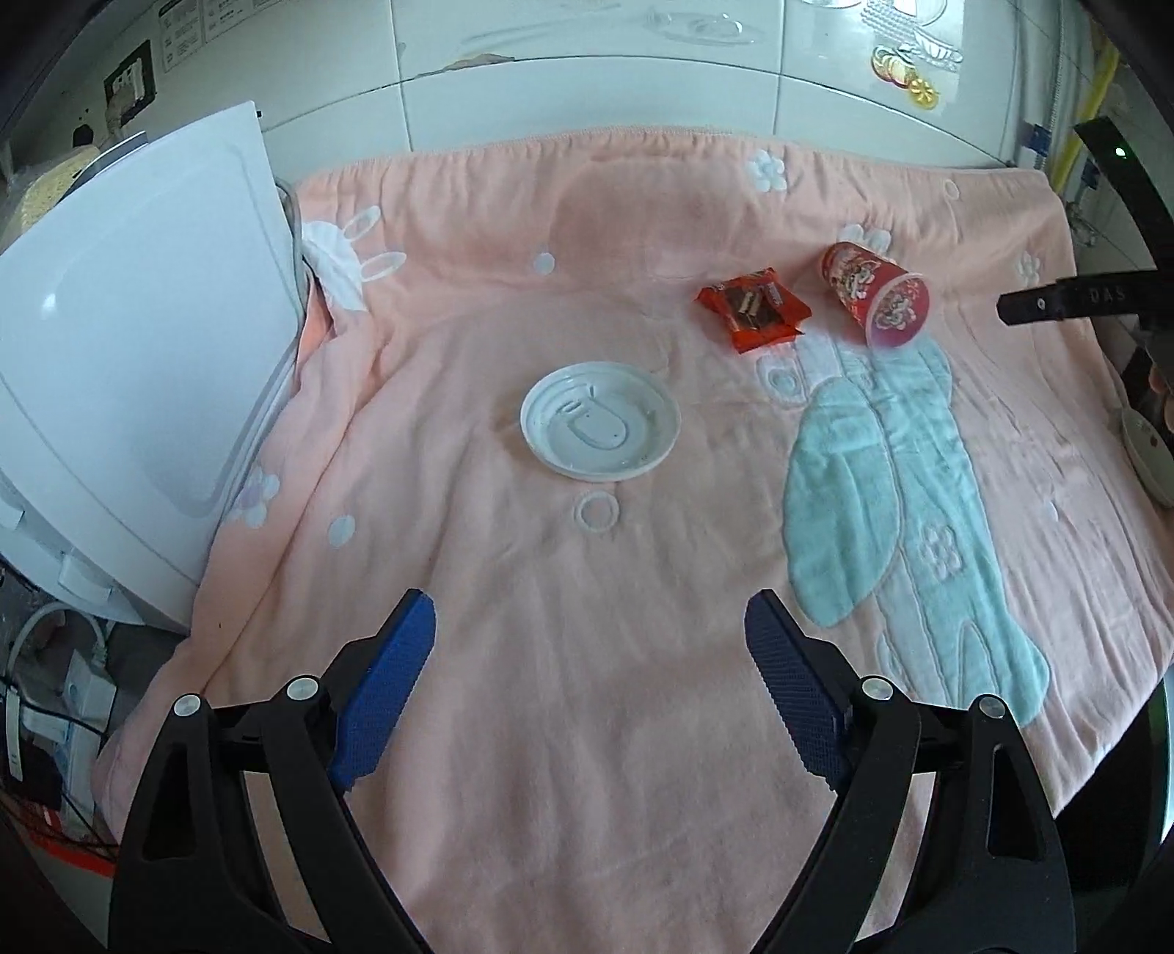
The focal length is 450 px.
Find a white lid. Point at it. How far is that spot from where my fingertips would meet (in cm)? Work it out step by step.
Where the fingertips would meet: at (590, 592), depth ≈ 13.1 cm
White lid: at (596, 419), depth ≈ 28.3 cm
Forward = object depth − fingertip depth = 28.3 − 13.1 = 15.2 cm
Right of the fingertips ≈ 0.4 cm
Down from the fingertips ≈ -6.9 cm
Distance = √(forward² + right² + down²) = √(15.2² + 0.4² + (-6.9)²) = 16.7 cm
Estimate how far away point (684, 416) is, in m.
0.289
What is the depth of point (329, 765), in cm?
5.3
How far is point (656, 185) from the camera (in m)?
0.317
